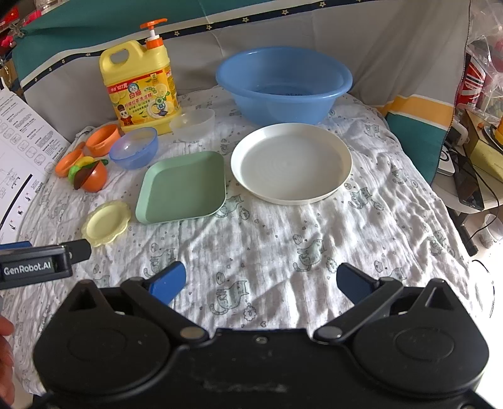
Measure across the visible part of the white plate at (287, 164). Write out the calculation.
Physical size ≈ 18.9 cm
Opposite edges: (230, 164), (351, 164)
Size in pixels = 351 − 230 = 121 px
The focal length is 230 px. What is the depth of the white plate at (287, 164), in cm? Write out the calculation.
Depth = focal length × physical size ÷ size in pixels = 230 × 18.9 ÷ 121 = 35.9 cm
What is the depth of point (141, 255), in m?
0.28
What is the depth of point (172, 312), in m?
0.06
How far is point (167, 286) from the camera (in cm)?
10.1
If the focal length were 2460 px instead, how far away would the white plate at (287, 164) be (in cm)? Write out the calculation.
Depth = focal length × physical size ÷ size in pixels = 2460 × 18.9 ÷ 121 = 384.2 cm
